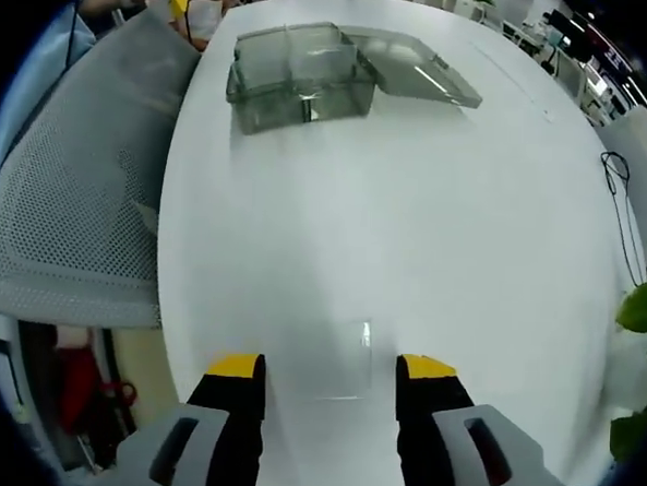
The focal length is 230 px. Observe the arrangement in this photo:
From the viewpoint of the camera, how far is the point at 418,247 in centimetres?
14.3

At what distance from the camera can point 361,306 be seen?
0.431 ft

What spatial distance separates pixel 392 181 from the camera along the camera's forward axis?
0.522ft

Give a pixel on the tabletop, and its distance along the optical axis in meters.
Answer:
(310,205), 0.153 meters

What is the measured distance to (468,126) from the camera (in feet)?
0.608

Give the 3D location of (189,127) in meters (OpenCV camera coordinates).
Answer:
(-0.138, -0.120, 0.187)

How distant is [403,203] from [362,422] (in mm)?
147

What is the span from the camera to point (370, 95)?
6.09 inches

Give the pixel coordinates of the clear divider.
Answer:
[346, 360]

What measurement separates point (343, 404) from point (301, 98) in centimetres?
20.8

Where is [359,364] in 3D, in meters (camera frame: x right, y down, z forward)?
(0.021, 0.070, 0.120)

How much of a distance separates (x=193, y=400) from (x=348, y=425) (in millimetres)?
94

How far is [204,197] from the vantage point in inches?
6.20

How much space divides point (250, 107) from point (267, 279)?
124 mm

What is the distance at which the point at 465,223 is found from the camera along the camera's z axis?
0.149 m

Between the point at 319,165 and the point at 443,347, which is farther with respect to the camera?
the point at 319,165

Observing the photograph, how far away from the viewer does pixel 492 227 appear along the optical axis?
0.148 meters

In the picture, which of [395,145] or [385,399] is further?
[395,145]
